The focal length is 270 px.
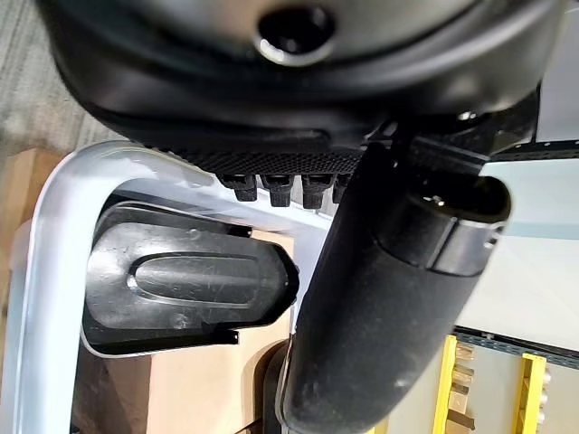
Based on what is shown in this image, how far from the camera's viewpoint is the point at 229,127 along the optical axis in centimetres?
5.6

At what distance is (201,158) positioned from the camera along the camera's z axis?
0.08 m

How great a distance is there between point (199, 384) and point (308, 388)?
305mm

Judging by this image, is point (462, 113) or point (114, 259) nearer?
point (462, 113)

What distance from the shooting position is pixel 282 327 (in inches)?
17.18

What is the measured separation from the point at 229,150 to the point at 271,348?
0.40 meters

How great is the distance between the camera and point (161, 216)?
28.4 centimetres

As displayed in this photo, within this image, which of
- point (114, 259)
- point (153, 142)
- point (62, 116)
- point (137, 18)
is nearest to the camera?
point (137, 18)

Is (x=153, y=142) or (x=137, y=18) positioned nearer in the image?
(x=137, y=18)

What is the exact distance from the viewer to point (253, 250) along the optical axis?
15.02 inches

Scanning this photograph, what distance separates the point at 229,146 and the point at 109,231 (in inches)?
9.80

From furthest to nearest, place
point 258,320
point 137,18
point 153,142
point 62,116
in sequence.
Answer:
1. point 62,116
2. point 258,320
3. point 153,142
4. point 137,18

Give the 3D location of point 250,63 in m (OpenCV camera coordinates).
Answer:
(-0.009, -0.027, 0.044)

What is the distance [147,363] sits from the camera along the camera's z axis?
27.5cm

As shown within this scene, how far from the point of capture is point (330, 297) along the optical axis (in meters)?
0.06

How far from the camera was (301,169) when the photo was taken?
89 millimetres

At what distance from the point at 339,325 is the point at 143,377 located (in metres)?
0.30

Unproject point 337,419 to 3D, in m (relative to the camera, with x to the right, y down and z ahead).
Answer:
(0.009, 0.052, 0.075)

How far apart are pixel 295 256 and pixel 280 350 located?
0.499 ft

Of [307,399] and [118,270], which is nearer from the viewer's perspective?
[307,399]

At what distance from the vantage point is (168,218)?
11.38 inches

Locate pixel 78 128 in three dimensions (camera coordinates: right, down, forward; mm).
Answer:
(-419, -185, 501)

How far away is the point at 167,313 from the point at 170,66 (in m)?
0.30
